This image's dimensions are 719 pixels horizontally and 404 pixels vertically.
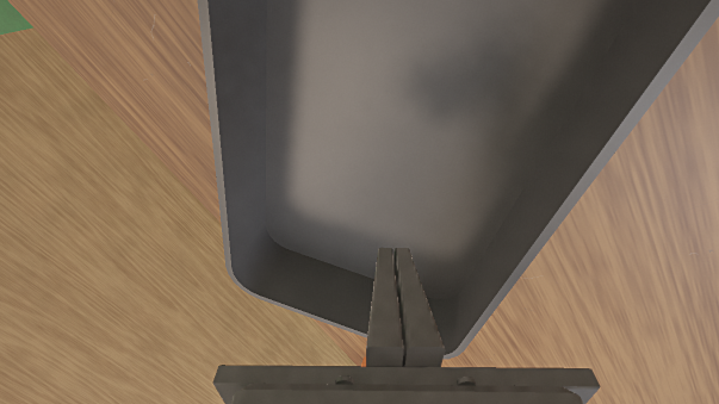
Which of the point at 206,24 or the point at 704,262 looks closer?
the point at 206,24

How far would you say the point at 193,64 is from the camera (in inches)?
8.47

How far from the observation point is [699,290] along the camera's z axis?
0.209 m

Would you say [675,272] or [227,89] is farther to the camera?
[675,272]

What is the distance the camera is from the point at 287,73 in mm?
198

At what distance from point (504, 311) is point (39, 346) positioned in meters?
0.533

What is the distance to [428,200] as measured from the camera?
22.2 cm

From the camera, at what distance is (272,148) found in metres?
0.232

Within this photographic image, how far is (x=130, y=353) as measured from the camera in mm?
504

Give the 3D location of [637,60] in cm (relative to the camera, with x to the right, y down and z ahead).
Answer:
(9.9, -5.1, 12.5)

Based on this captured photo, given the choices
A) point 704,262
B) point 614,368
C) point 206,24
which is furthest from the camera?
point 614,368

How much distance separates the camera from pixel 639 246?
20.3 centimetres

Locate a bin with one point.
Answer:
(422, 131)

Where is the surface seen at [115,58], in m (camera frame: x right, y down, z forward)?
(-0.156, -0.092, 0.229)

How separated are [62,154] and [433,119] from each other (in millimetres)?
570

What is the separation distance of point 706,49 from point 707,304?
0.529 ft

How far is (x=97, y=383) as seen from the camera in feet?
1.523

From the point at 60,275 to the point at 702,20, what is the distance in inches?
24.92
